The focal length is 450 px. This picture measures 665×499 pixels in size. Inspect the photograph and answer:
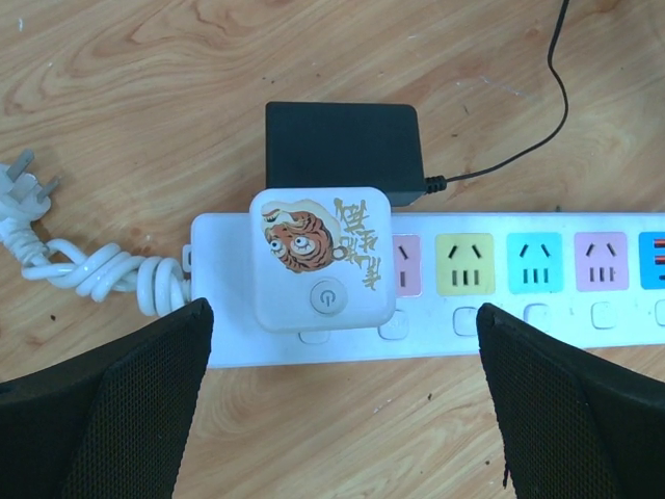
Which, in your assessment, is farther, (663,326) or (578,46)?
(578,46)

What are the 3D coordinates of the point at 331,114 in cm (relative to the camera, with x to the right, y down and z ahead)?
(0.0, -6.1, 20.4)

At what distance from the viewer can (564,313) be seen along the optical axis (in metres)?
0.249

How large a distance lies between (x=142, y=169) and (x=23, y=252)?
0.237 ft

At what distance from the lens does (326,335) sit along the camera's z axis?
23.0 cm

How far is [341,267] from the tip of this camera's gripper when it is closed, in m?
0.029

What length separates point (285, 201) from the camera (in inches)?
6.86

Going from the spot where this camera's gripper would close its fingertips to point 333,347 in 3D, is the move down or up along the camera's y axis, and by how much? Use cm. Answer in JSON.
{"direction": "down", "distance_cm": 3.1}

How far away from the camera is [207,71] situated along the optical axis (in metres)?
0.261

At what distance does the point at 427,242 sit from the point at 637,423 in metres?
0.178

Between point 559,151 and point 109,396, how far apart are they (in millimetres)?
291

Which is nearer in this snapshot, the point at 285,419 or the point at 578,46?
the point at 285,419

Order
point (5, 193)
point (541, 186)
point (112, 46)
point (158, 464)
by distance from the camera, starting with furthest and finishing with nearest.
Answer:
point (541, 186), point (112, 46), point (5, 193), point (158, 464)

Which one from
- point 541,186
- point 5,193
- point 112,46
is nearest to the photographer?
point 5,193

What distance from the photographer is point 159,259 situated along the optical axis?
0.231m

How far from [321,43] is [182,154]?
4.19 inches

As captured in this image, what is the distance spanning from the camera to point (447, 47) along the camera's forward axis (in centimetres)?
28.1

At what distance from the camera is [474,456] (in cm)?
26.9

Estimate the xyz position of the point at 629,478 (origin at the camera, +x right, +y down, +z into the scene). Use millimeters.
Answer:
(46, 36, 68)

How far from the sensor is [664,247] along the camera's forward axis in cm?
25.8

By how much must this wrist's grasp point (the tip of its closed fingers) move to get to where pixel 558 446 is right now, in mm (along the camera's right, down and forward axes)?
(44, 21, -58)

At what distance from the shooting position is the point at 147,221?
25.3 cm

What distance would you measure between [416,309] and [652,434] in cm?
17.6

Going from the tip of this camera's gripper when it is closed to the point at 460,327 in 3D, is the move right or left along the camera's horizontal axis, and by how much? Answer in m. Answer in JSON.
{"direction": "right", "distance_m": 0.066}

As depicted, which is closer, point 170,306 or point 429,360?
point 170,306

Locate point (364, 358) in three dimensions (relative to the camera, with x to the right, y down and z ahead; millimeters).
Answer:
(17, 57, 235)

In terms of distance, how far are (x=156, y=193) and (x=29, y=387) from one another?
190mm
